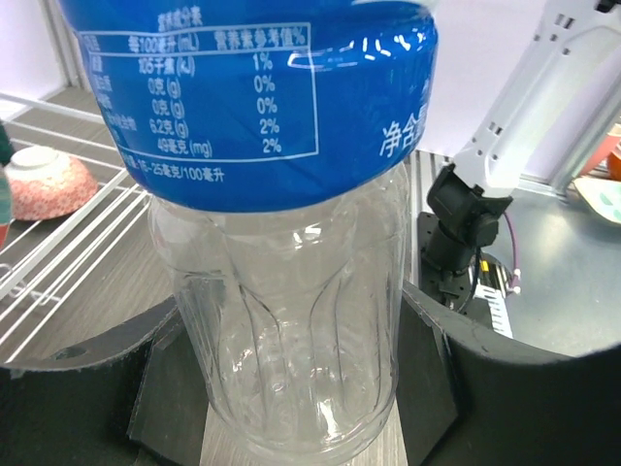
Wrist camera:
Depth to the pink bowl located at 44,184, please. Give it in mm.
455 mm
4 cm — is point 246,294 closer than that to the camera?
no
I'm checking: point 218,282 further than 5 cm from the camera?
yes
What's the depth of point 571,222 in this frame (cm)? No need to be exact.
67 cm
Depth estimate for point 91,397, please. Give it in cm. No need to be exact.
6 cm
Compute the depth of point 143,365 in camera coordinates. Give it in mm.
75 mm
